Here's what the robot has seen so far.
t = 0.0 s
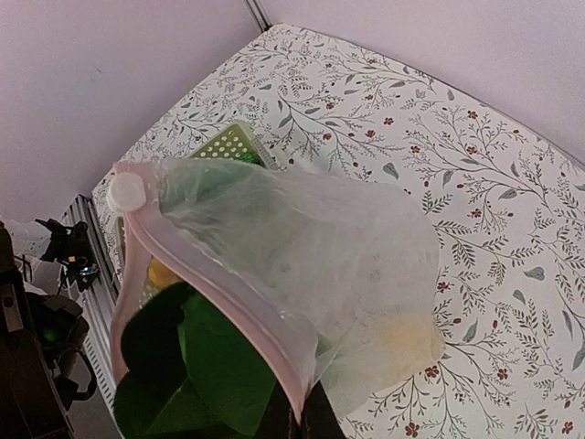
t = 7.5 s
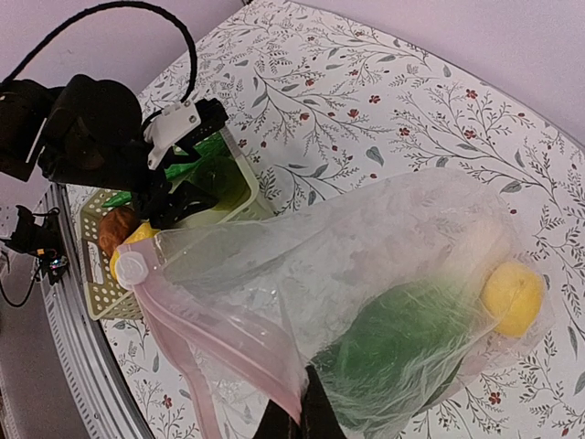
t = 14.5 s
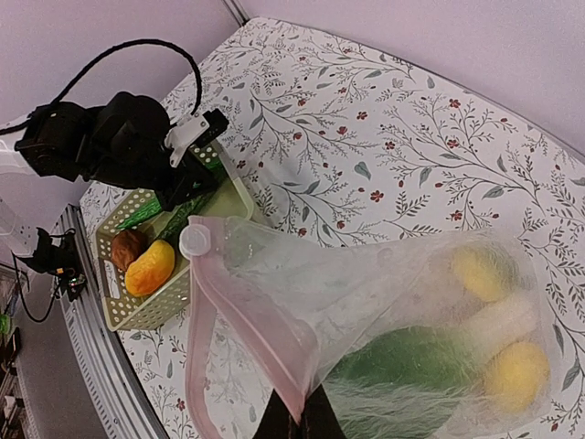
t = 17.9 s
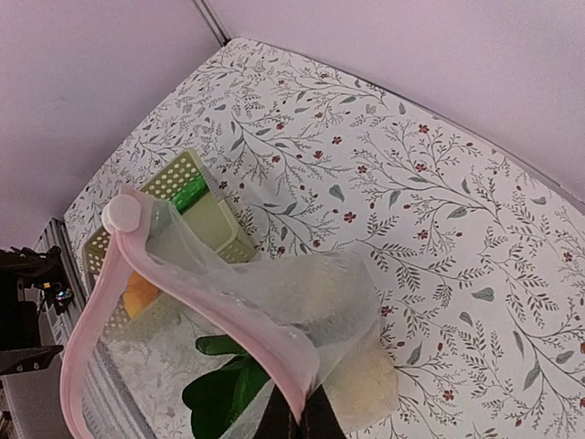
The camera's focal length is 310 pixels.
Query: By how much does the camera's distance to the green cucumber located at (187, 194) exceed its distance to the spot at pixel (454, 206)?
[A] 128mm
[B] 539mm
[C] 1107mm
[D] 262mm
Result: A
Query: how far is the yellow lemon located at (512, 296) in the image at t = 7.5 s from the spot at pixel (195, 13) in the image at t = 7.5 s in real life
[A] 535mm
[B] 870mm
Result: B
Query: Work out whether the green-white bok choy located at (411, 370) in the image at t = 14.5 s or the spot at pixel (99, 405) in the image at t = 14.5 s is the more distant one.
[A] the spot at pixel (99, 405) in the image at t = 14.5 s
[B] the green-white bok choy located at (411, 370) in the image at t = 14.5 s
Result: A
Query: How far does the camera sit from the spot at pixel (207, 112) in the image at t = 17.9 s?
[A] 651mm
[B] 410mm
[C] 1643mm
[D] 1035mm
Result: A
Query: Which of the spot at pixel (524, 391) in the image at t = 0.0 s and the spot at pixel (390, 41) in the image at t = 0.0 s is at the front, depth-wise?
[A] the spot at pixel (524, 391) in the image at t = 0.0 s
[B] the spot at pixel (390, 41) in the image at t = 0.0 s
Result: A
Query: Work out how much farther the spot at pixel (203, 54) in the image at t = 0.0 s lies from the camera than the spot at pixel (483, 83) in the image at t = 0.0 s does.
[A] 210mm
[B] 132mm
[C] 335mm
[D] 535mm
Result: C
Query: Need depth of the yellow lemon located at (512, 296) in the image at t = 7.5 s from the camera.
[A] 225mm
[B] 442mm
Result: A
